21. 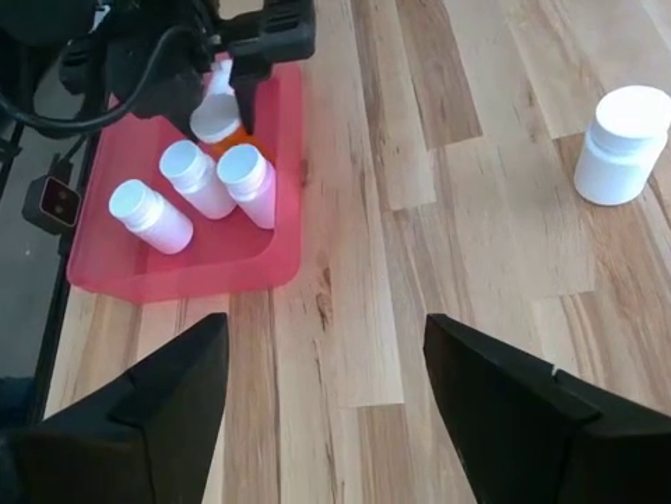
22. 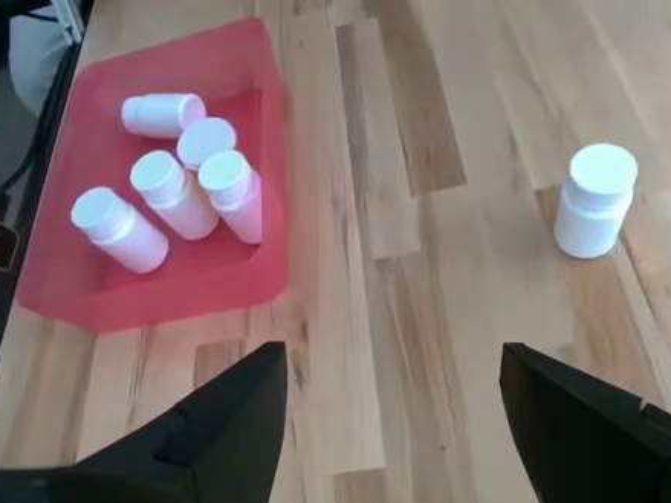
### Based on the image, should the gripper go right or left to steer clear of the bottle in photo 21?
left

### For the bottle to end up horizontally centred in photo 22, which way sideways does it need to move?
right

